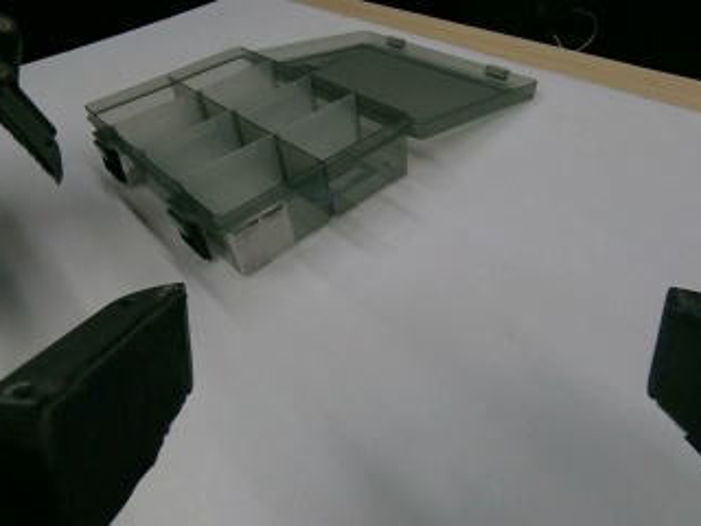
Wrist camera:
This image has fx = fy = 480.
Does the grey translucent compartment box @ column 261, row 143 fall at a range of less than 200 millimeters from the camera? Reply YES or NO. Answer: NO
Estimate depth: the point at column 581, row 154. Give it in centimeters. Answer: 30.0
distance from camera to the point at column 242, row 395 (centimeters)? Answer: 20.8
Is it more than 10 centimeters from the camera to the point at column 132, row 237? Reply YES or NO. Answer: YES
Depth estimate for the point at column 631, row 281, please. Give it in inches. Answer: 8.8
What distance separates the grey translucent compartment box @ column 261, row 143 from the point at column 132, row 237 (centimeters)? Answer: 10.1
